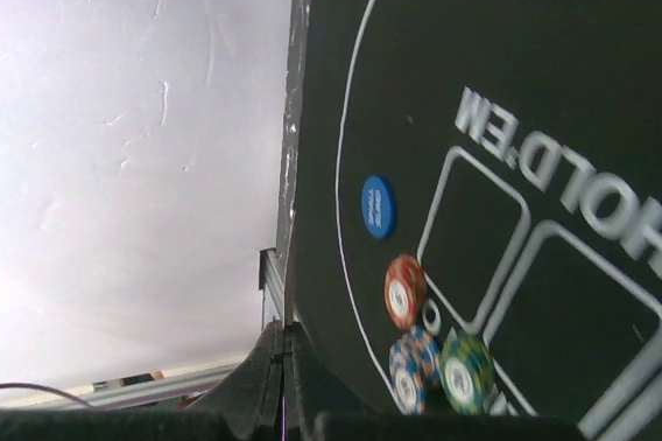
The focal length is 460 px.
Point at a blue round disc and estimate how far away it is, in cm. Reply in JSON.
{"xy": [378, 204], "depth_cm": 36.0}
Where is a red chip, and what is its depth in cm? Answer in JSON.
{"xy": [403, 278], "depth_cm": 31.6}
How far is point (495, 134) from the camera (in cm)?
23.5
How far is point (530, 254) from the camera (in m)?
0.223
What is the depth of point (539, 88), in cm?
20.5
